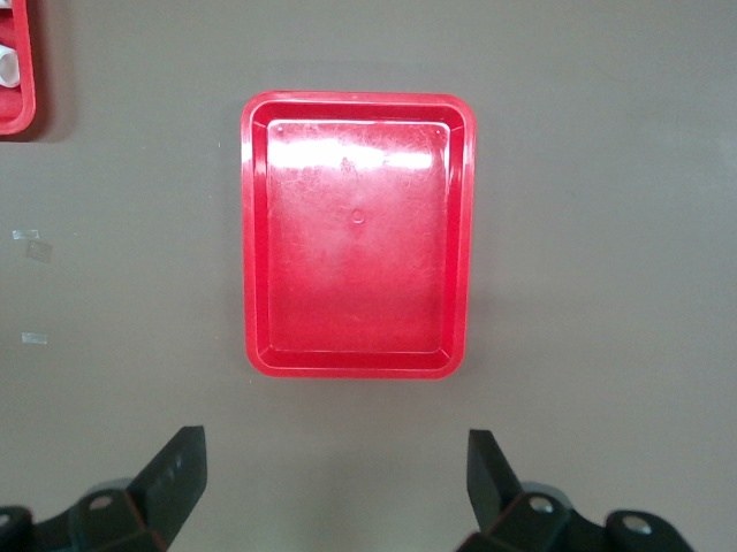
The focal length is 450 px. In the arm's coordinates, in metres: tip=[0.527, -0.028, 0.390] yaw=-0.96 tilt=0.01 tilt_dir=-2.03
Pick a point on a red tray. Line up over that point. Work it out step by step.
Red tray: pixel (359, 178)
Going straight down, the gripper lands at: (358, 287)
Offset right in the picture: about 0.004 m
Offset up in the picture: about 0.133 m
Picture right, in the arm's axes = (cos(yaw), sin(yaw)) = (cos(-0.96), sin(-0.96)) = (0.574, -0.819)
Picture up, in the arm's axes = (-sin(yaw), cos(yaw)) = (0.819, 0.574)
Move = offset right * picture right + offset up * picture up = 0.004 * (0.574, -0.819) + 0.133 * (0.819, 0.574) = (0.111, 0.073) m
Goal = tip + move = (0.527, -0.028) + (0.111, 0.073) = (0.638, 0.045) m
Length of the move = sqrt(0.111^2 + 0.073^2) = 0.133 m
Lined up to begin with (within 0.02 m)? 0.133 >= 0.02, so no
